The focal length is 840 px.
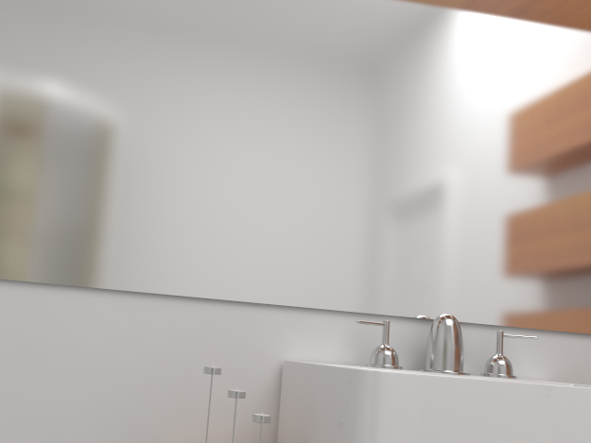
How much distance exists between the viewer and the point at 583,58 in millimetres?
2138

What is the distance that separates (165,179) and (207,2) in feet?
1.41

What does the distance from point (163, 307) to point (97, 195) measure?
280 mm

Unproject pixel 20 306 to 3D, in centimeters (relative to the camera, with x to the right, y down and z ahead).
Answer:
(-58, 18, 174)

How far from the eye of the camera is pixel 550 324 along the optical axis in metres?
2.02

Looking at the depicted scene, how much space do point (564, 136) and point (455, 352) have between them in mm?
644

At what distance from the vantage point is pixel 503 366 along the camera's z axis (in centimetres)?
188

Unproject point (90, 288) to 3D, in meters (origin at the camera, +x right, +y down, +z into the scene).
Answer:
(-0.44, 0.14, 1.78)

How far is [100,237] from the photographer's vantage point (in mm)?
1788

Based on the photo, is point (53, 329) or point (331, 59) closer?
point (53, 329)

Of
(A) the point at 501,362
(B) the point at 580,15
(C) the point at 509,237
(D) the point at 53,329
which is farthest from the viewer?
(B) the point at 580,15

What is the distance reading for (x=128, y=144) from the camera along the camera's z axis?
1.83m

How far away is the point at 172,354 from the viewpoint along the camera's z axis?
1801 millimetres

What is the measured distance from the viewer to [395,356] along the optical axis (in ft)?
5.98

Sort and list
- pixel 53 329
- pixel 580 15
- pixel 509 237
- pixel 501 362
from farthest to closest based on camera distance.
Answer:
pixel 580 15 → pixel 509 237 → pixel 501 362 → pixel 53 329

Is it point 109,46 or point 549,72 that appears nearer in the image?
point 109,46

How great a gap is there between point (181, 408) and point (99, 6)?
91 centimetres

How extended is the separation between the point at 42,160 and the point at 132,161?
0.63 feet

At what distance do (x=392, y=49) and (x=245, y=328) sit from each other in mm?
751

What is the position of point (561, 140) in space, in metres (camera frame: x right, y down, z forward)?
(0.65, -0.20, 2.09)

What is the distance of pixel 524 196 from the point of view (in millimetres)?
2045

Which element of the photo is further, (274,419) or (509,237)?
(509,237)

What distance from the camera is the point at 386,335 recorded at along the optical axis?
1842 mm
